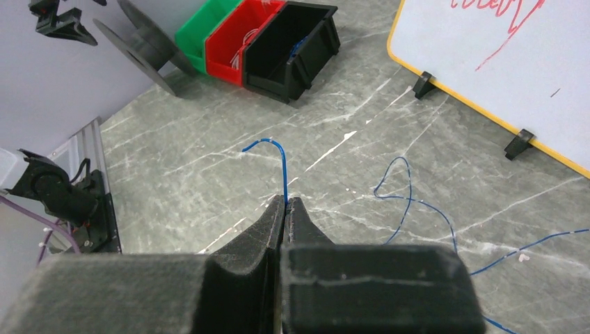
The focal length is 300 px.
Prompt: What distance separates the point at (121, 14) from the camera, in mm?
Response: 657 mm

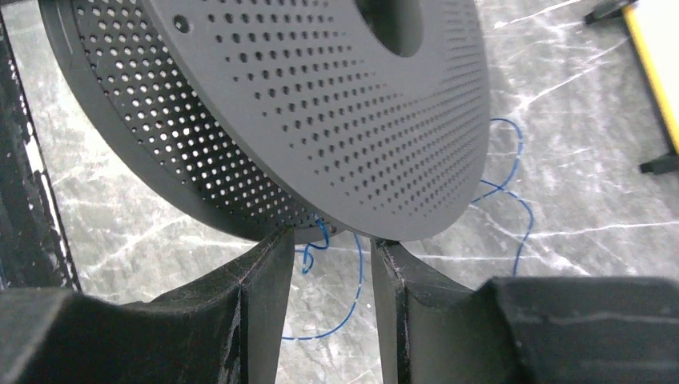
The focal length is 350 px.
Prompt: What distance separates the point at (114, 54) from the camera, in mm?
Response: 119 mm

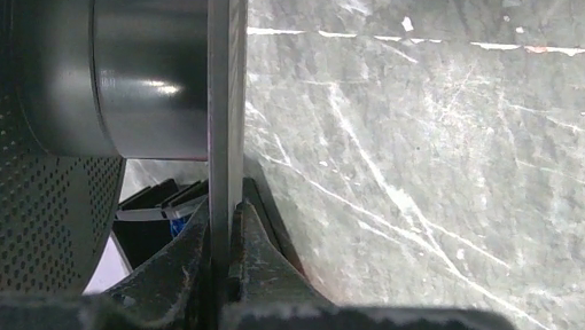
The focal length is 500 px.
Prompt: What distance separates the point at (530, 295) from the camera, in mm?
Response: 327 mm

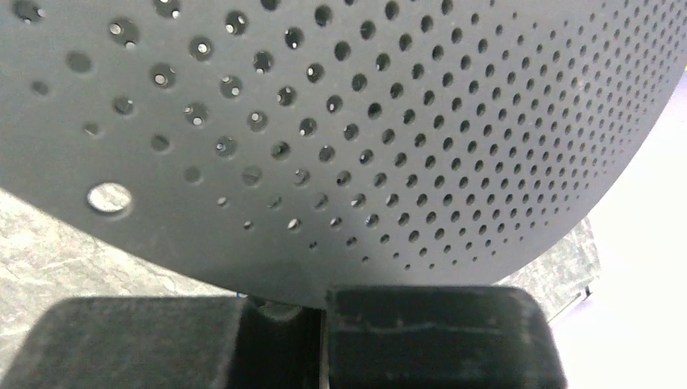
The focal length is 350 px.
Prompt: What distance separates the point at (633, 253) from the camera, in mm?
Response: 494 mm

